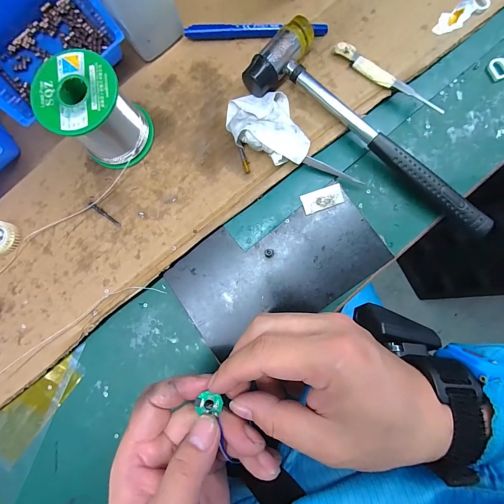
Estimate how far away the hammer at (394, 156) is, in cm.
26.4
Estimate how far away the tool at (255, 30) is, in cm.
28.5
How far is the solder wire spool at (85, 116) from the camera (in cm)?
25.4
